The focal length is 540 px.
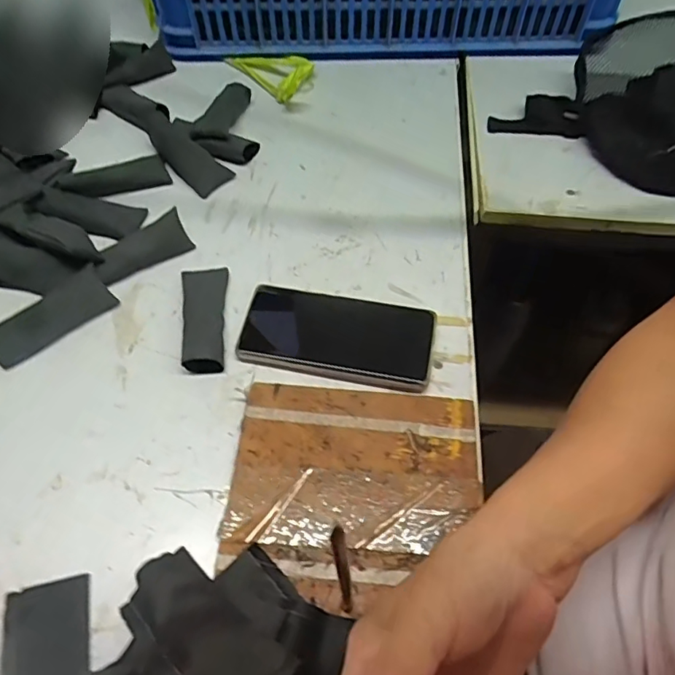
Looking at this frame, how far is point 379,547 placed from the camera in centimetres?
36.2

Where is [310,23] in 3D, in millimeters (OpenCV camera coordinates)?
(-33, -379, 648)

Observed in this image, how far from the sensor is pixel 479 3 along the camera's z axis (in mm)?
608

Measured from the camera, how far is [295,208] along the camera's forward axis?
0.54 metres

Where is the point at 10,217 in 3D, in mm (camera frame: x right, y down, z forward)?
(-297, -109, 487)

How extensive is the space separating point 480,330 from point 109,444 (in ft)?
2.22

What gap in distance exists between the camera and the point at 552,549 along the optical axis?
23.7 centimetres

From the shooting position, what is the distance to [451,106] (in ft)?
2.15

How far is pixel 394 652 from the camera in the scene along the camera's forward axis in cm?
19.2

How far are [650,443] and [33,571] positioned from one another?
39.1 centimetres

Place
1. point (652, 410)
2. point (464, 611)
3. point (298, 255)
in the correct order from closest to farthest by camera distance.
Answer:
point (464, 611) < point (652, 410) < point (298, 255)

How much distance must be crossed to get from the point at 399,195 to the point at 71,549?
0.44 metres

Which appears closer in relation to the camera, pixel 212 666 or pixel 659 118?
pixel 212 666

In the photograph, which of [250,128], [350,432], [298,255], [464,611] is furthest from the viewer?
[250,128]

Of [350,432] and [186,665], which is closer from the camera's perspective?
[186,665]

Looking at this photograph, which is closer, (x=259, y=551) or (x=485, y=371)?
(x=259, y=551)

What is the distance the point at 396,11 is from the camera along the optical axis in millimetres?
627

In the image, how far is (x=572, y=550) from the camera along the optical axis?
0.24 meters

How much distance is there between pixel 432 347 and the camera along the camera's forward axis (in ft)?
1.50

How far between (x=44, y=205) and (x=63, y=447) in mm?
242

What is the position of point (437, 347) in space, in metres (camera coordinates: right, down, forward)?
(0.086, 0.008, 0.458)

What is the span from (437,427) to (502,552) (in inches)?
7.27

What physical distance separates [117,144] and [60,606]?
0.47 meters
